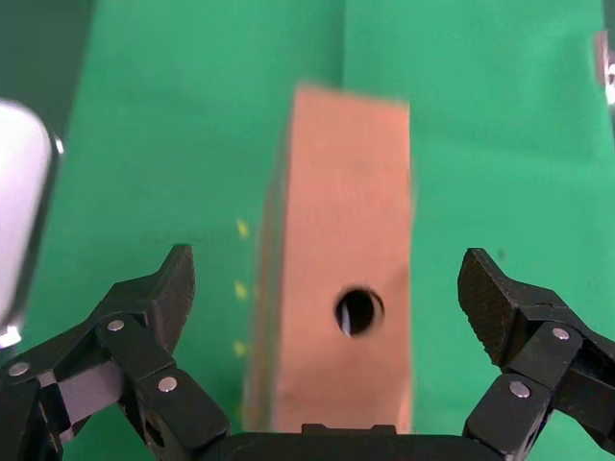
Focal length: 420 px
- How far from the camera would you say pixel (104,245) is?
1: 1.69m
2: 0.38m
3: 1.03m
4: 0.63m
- 2
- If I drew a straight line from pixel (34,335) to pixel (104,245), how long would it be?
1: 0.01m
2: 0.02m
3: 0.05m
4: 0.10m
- 4
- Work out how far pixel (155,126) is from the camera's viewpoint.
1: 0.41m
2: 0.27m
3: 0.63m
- 1
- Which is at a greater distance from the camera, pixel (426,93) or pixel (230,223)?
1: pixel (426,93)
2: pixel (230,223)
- 1
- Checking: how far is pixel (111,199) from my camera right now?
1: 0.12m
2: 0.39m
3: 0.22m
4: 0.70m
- 2
